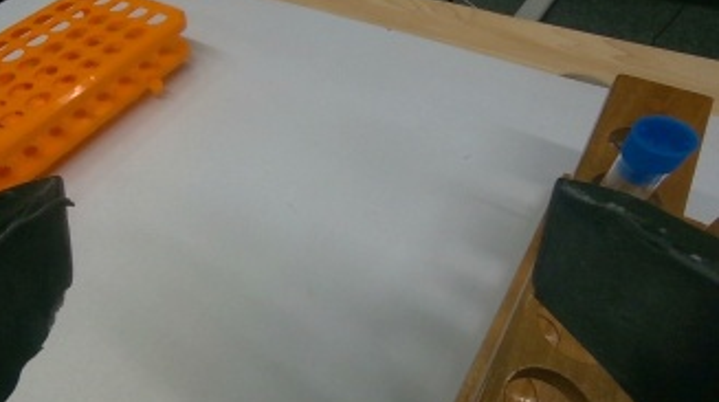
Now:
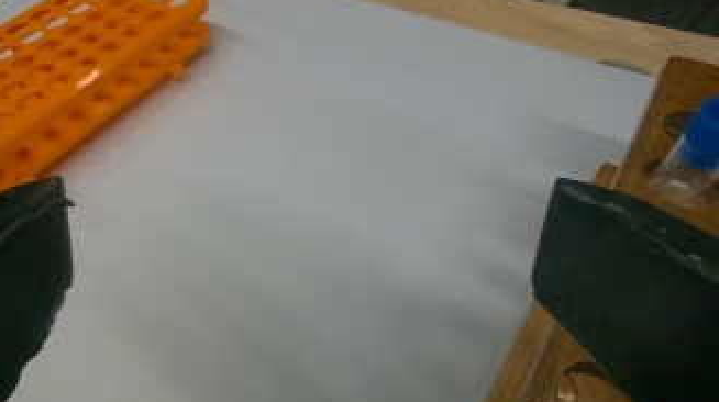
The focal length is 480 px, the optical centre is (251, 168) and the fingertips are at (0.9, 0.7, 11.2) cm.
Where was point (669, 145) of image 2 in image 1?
[610, 161]
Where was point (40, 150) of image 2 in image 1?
[21, 167]
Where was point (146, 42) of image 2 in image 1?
[126, 59]
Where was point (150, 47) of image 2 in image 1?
[130, 64]
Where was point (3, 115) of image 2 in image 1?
out of view
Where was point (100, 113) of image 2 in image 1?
[80, 130]
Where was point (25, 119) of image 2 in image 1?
[6, 137]
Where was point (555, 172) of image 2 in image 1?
[519, 183]
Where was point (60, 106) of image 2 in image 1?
[41, 123]
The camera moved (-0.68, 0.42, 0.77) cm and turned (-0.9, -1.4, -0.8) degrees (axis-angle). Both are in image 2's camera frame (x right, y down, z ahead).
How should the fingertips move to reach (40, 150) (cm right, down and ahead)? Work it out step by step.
Match in image 1: (21, 167)
Lens distortion: small
Corrected for the turn = (21, 167) rotated by (0.9, 1.4, 0.8) degrees = (35, 156)
Disparity in y = 156 - 150 = 6 px, too small to triangulate
Depth ≈ 31.1 cm
Right of the camera = (x - centre x) × depth / focal length = (40 - 251) × 31.1 / 480 = -13.7 cm
Down from the camera = (y - centre y) × depth / focal length = (150 - 168) × 31.1 / 480 = -1.2 cm
Offset = (right, down, depth) - fingertips = (-13.7, -1.2, 31.1) - (0.9, 0.7, 11.2) = (-14.6, -1.9, 19.9) cm
Between the fingers? no
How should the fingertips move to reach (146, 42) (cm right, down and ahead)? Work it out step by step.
Match in image 1: (126, 59)
Lens distortion: small
Corrected for the turn = (126, 59) rotated by (0.9, 1.4, 0.8) degrees = (140, 50)
Disparity in y = 50 - 42 = 8 px, too small to triangulate
Depth ≈ 33.7 cm
Right of the camera = (x - centre x) × depth / focal length = (146 - 251) × 33.7 / 480 = -7.4 cm
Down from the camera = (y - centre y) × depth / focal length = (42 - 168) × 33.7 / 480 = -8.8 cm
Offset = (right, down, depth) - fingertips = (-7.4, -8.8, 33.7) - (0.9, 0.7, 11.2) = (-8.3, -9.5, 22.5) cm
Between the fingers? no
